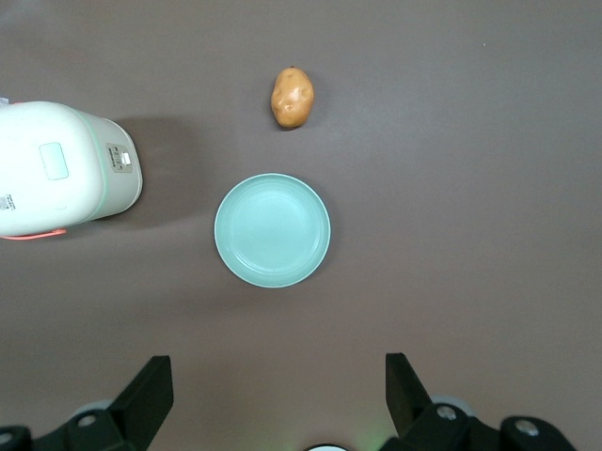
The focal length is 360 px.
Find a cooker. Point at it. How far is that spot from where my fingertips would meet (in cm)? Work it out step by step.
Where the fingertips would meet: pixel (282, 350), depth ≈ 15.5 cm
Cooker: pixel (56, 169), depth ≈ 45.0 cm
Forward = object depth - fingertip depth = 45.0 - 15.5 = 29.5 cm
Right of the fingertips ≈ -30.2 cm
Down from the fingertips ≈ -12.4 cm
Distance = sqrt(forward^2 + right^2 + down^2) = sqrt(29.5^2 + (-30.2)^2 + (-12.4)^2) = 44.0 cm
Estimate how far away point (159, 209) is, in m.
0.638
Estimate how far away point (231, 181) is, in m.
0.634
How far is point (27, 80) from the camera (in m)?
0.605
